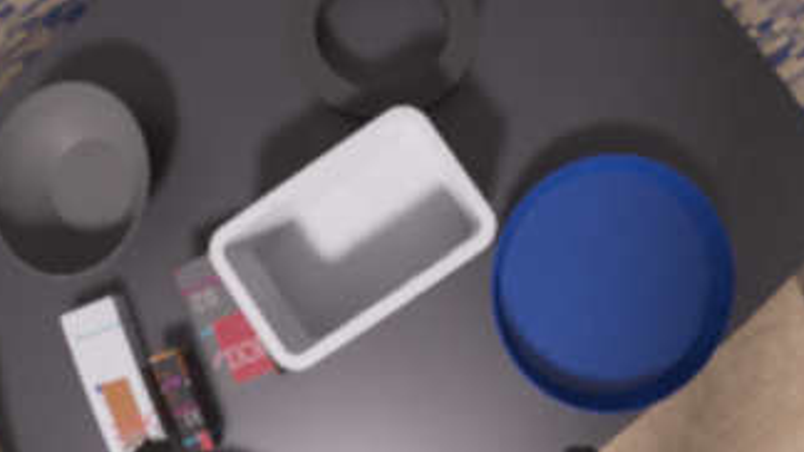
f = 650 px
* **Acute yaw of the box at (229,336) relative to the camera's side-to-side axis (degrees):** 66
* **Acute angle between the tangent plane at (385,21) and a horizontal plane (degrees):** 0
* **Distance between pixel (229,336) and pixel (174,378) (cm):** 4.7
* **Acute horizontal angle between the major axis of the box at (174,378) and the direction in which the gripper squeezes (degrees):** 68
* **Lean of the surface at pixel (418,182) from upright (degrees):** 90
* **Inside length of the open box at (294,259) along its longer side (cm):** 11.1
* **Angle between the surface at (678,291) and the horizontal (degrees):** 0
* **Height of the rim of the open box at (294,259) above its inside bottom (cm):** 6.0
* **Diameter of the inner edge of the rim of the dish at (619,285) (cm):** 13.9
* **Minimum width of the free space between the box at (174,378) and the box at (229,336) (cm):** 2.1
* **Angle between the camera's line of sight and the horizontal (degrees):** 87
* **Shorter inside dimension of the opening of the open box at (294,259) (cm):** 6.6
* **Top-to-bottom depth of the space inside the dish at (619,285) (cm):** 2.0
